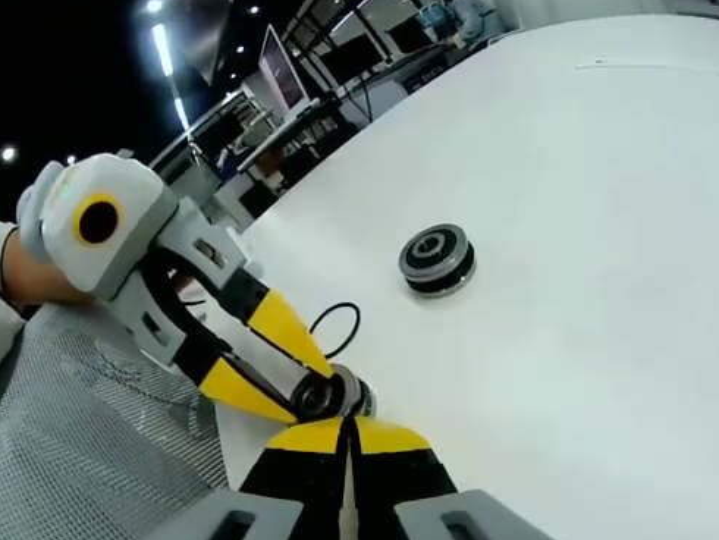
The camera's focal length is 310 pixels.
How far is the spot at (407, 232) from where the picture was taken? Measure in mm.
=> 232 millimetres
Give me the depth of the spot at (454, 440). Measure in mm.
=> 102 millimetres
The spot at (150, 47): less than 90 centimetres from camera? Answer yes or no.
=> No
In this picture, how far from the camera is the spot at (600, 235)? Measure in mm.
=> 121 millimetres
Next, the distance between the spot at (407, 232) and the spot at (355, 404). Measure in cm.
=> 14.2 centimetres
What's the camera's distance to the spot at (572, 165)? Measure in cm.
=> 16.8 centimetres
